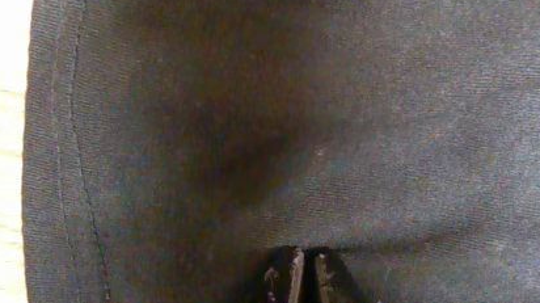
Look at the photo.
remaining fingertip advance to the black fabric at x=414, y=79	2.4 cm
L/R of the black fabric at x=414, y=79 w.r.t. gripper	Right
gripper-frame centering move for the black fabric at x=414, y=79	Right by 2.6 cm and up by 3.6 cm
